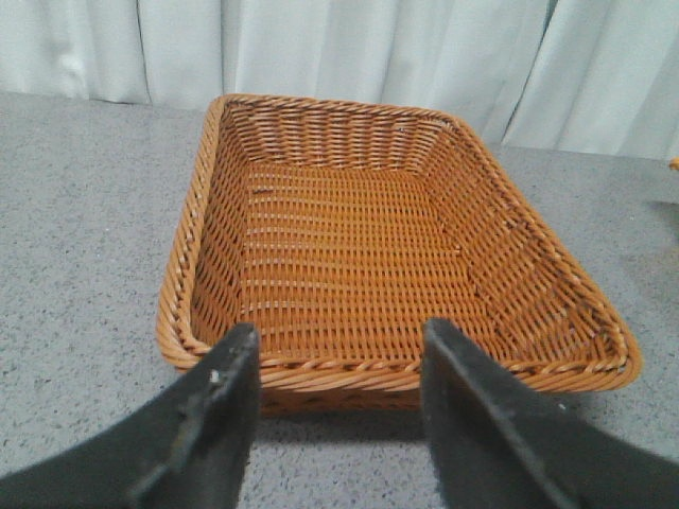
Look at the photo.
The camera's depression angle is 36 degrees.
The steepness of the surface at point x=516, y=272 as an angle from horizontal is 62 degrees.
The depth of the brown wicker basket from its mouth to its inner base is 57mm.
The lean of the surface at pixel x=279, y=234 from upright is 89 degrees.
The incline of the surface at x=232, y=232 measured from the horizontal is 61 degrees.
